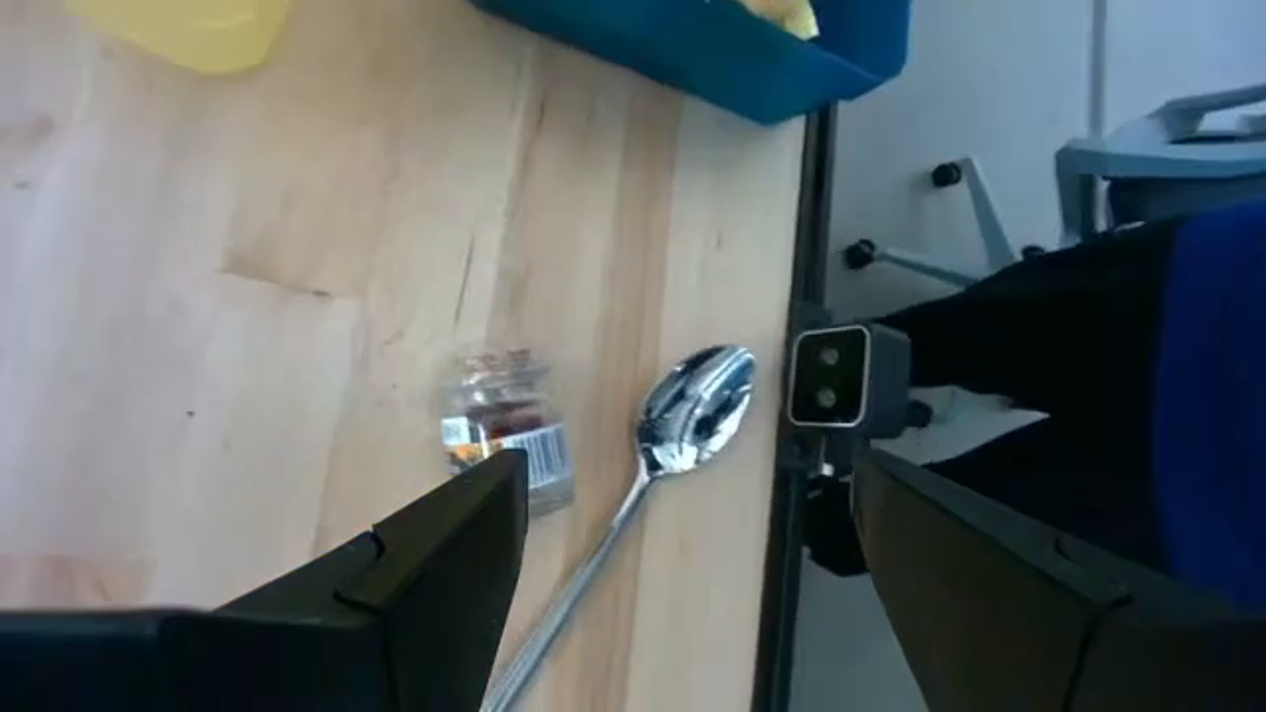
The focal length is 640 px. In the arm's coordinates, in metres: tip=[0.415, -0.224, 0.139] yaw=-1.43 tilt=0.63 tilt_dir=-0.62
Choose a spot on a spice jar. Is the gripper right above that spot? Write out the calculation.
Spice jar: pixel (507, 420)
Spot straight below the gripper: (489, 447)
Gap right in the picture ≈ -0.003 m
Gap up in the picture ≈ 0.010 m
Picture right, in the arm's axes = (cos(yaw), sin(yaw)) = (cos(-1.43), sin(-1.43)) = (0.140, -0.990)
Picture up, in the arm's axes = (-sin(yaw), cos(yaw)) = (0.990, 0.140)
Move = gap right × picture right + gap up × picture up = -0.003 × (0.140, -0.990) + 0.010 × (0.990, 0.140) = (0.009, 0.004) m
Goal = tip + move = (0.415, -0.224) + (0.009, 0.004) = (0.424, -0.220) m
Length of the move = √(0.009² + 0.004²) = 0.010 m
Lined up (within 0.02 m)? 0.010 < 0.02, so yes
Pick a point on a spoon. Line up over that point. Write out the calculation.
Spoon: pixel (673, 440)
Spot straight below the gripper: (489, 447)
Gap right in the picture ≈ 0.072 m
Gap up in the picture ≈ 0.002 m
Picture right, in the arm's axes = (cos(yaw), sin(yaw)) = (cos(-1.43), sin(-1.43)) = (0.140, -0.990)
Picture up, in the arm's axes = (-sin(yaw), cos(yaw)) = (0.990, 0.140)
Move = gap right × picture right + gap up × picture up = 0.072 × (0.140, -0.990) + 0.002 × (0.990, 0.140) = (0.012, -0.071) m
Goal = tip + move = (0.415, -0.224) + (0.012, -0.071) = (0.427, -0.295) m
Length of the move = √(0.012² + (-0.071)²) = 0.072 m
Already lined up (within 0.02 m)? 0.072 ≥ 0.02, so no
